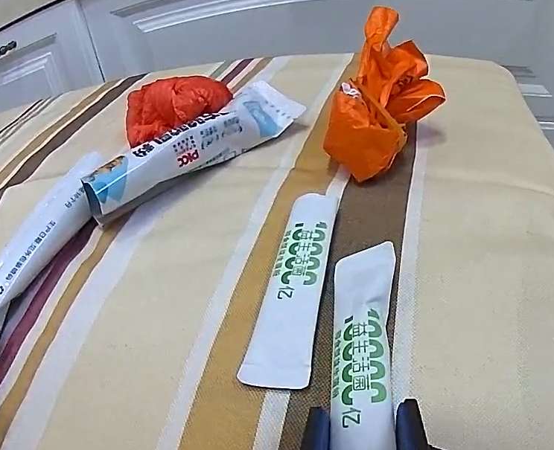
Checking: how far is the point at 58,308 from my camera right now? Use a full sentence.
Relative to the camera, the point at 58,308 sits at a depth of 0.189 m.

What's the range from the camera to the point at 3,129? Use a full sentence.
The distance from the camera to the point at 3,129 is 0.487 m.

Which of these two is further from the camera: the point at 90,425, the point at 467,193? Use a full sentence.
Measured from the camera, the farther of the point at 90,425 and the point at 467,193 is the point at 467,193.

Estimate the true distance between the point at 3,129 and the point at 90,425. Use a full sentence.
Going straight from the point at 3,129 to the point at 90,425 covers 0.487 m.

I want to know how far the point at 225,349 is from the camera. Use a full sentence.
Relative to the camera, the point at 225,349 sits at a depth of 0.151 m.

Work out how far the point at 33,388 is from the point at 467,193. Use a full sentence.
The distance of the point at 33,388 from the point at 467,193 is about 0.202 m.

